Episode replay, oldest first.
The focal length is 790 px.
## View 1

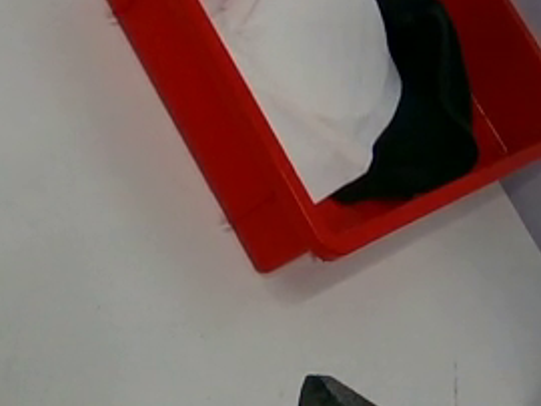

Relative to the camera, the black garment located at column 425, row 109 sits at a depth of 69.3 cm.
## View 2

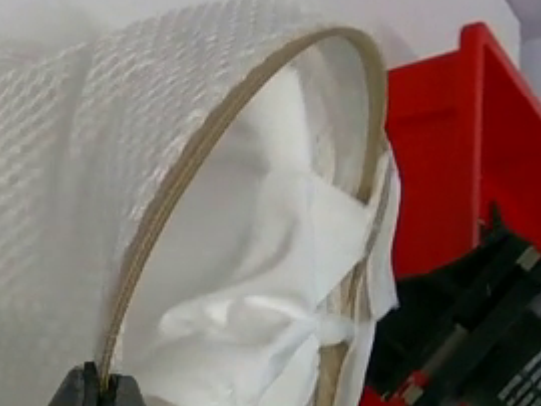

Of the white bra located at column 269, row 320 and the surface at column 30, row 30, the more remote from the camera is the surface at column 30, row 30.
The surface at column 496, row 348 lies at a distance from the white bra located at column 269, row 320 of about 21.2 cm.
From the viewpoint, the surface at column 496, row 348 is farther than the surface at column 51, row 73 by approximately 17.0 cm.
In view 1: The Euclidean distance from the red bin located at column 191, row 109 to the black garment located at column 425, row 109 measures 22.7 cm.
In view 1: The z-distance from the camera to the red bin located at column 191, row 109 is 55.7 cm.
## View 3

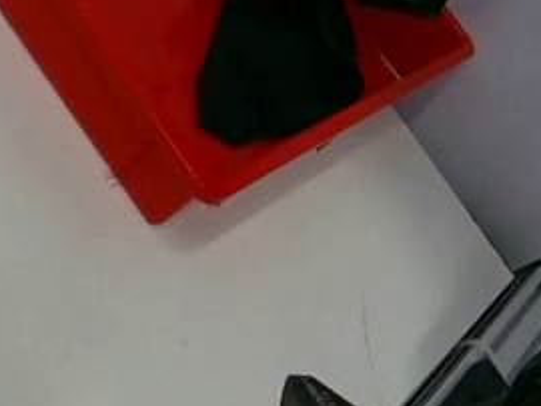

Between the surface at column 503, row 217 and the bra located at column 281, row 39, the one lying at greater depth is the surface at column 503, row 217.
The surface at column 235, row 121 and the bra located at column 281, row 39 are 8.8 cm apart.
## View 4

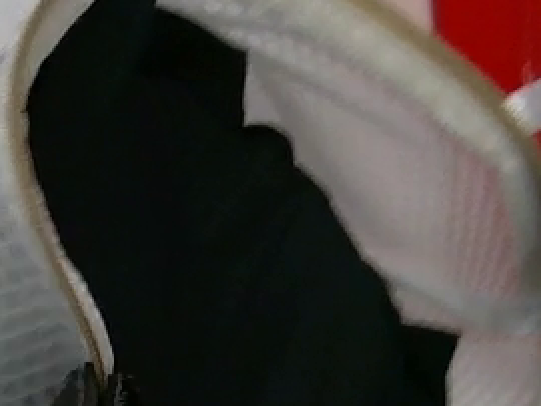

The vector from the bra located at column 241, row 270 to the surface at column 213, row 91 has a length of 5.4 cm.
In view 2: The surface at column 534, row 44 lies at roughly 98.1 cm from the camera.
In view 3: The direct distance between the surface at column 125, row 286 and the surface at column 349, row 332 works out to 20.1 cm.
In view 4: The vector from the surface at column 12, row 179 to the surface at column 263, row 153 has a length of 11.5 cm.
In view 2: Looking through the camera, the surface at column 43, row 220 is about 17.6 cm away.
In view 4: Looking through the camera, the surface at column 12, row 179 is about 14.0 cm away.
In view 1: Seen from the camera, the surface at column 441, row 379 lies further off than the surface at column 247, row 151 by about 10.9 cm.
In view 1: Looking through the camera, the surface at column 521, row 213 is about 88.6 cm away.
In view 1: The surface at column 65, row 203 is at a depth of 48.2 cm.
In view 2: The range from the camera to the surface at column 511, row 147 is 70.6 cm.
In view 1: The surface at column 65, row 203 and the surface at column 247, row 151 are 12.6 cm apart.
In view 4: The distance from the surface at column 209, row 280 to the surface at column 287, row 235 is 2.8 cm.
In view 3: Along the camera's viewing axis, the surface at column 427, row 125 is 87.7 cm out.
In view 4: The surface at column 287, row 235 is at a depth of 24.7 cm.
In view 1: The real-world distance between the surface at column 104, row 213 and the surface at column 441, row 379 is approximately 30.7 cm.
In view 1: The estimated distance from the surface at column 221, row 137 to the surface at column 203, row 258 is 8.2 cm.
